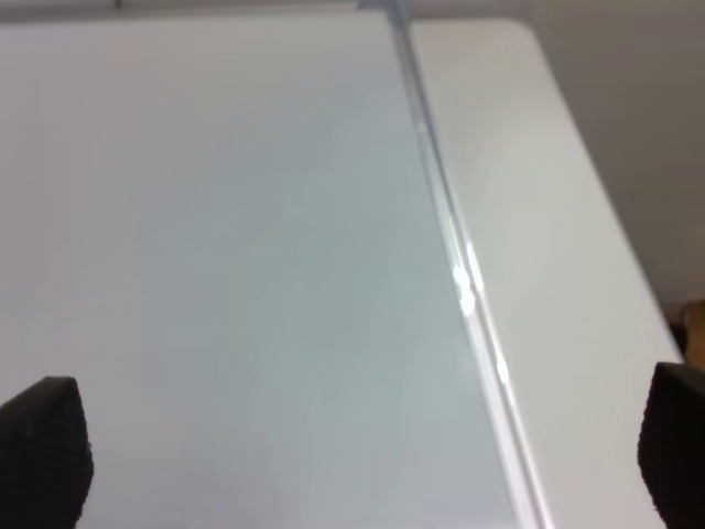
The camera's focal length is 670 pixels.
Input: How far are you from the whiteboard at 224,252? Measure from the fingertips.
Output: 36.3cm
